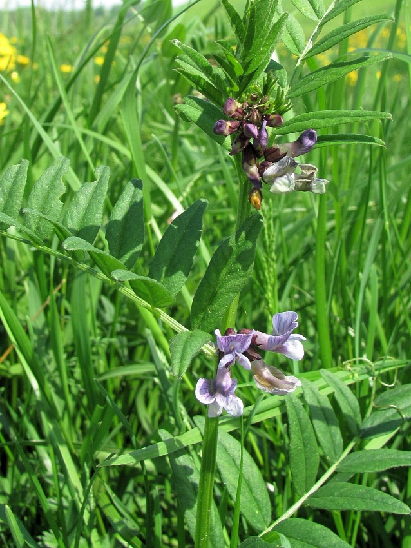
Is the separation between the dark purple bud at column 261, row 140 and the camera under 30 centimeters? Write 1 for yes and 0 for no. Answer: 1
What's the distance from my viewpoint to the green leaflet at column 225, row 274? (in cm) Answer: About 22.3 centimeters from the camera.
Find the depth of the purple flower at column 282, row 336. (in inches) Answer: It's about 8.5 inches away.
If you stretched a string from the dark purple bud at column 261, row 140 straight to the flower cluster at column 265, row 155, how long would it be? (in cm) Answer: That's roughly 0.9 centimeters.
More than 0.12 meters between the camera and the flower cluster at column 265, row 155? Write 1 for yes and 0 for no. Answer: 1
